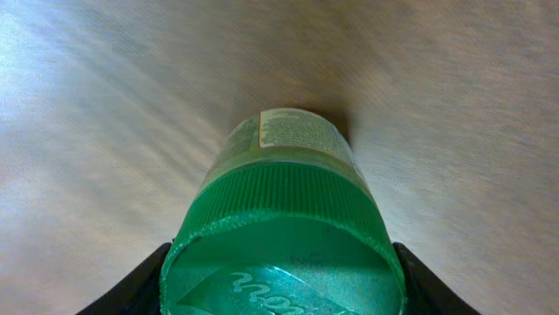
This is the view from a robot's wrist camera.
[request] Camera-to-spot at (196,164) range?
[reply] The camera is 15.8 centimetres from the spot at (196,164).
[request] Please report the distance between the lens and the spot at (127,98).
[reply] Roughly 14.6 centimetres from the viewpoint.
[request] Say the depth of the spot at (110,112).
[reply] The spot at (110,112) sits about 15.0 centimetres away.
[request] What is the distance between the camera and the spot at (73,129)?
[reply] About 15.6 centimetres from the camera.
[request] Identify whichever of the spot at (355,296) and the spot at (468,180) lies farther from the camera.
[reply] The spot at (468,180), by depth.
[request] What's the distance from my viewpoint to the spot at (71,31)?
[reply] Approximately 13.5 centimetres.
